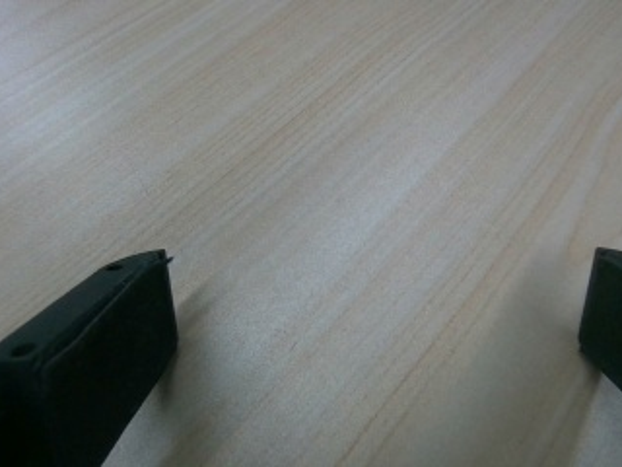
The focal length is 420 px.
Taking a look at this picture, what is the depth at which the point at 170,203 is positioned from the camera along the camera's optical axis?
0.392 feet

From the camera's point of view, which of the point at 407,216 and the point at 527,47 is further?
the point at 527,47

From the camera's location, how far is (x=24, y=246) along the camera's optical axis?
0.12 metres

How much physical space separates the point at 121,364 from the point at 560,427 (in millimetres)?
90

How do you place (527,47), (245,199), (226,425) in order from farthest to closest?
(527,47) > (245,199) > (226,425)

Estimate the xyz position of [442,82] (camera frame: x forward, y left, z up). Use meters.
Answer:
(0.134, -0.043, 0.049)

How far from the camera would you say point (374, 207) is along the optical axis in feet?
0.38

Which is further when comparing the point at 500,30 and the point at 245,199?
the point at 500,30

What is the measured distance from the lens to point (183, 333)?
103 millimetres

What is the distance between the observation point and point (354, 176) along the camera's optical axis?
0.394 ft

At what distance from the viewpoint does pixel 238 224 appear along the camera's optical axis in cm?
11.5

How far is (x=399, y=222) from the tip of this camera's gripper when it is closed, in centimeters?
1.2

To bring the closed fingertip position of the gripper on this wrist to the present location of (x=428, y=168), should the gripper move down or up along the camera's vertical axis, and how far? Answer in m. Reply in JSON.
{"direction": "up", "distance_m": 0.026}

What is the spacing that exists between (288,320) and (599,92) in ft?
0.40

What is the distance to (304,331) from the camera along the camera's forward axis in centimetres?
10.2

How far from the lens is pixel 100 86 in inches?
5.53

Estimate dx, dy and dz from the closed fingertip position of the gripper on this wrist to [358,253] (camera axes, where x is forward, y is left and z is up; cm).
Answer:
(-0.3, 0.6, 0.2)

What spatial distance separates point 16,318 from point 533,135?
14.9 centimetres

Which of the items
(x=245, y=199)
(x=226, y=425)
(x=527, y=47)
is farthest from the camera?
(x=527, y=47)

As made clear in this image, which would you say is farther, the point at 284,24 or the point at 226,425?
the point at 284,24

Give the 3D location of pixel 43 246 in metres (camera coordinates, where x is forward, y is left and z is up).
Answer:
(0.116, 0.070, -0.003)

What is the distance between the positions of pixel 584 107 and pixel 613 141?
0.56 inches

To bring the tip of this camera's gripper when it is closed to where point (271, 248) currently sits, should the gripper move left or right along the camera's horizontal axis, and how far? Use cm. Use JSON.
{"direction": "left", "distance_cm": 2.9}

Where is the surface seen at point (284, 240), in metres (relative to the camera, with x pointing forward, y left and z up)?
(0.113, 0.007, -0.002)

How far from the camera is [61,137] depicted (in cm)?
13.2

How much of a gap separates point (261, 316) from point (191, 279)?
0.02 meters

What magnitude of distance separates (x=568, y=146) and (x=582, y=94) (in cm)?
2.3
